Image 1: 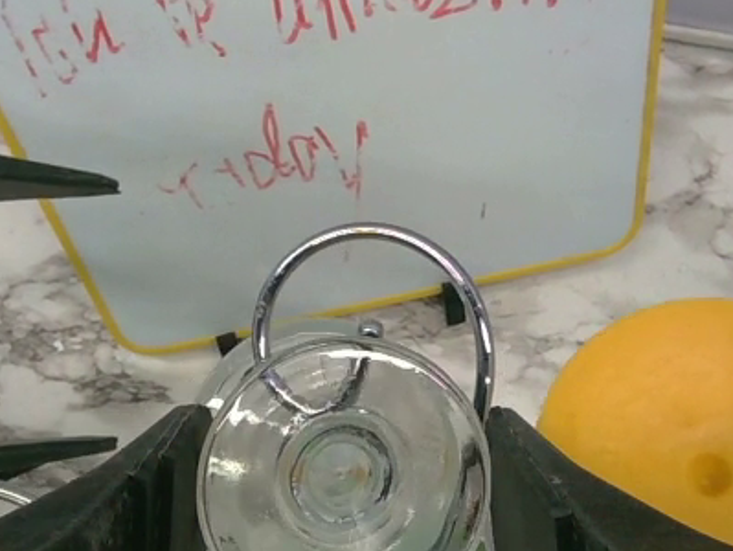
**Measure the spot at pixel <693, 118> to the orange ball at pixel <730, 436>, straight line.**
about 44.8 cm

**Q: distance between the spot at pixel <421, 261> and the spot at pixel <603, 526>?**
about 38.5 cm

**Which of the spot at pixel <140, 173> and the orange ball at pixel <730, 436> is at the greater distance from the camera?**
the spot at pixel <140, 173>

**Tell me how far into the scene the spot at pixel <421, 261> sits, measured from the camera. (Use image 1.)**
about 46.3 cm

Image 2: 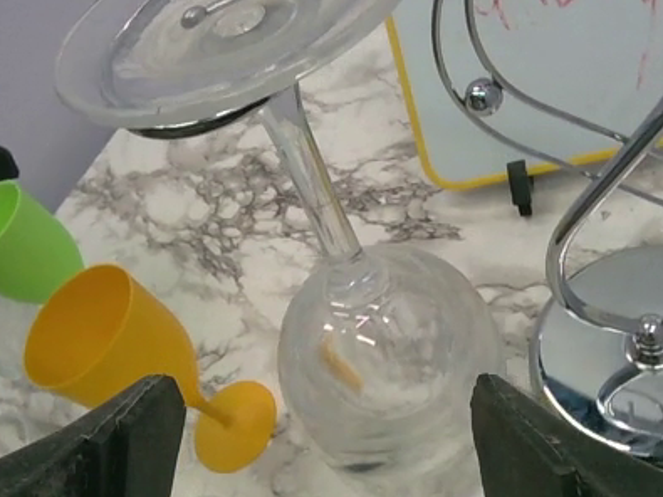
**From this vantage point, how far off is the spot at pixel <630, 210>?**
about 44.8 cm

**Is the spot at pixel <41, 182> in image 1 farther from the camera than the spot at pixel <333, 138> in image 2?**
no

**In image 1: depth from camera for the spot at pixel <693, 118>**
about 53.3 cm

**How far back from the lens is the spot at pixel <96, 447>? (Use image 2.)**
about 9.9 cm

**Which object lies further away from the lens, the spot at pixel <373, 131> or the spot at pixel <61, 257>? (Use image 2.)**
the spot at pixel <373, 131>

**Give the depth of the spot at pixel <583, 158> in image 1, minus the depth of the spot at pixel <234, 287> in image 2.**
-16.0 cm

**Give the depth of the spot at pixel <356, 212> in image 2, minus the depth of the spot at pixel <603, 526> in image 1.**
49.5 cm

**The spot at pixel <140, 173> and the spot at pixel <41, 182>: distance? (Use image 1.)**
about 14.6 cm

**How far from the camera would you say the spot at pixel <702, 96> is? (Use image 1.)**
about 53.7 cm

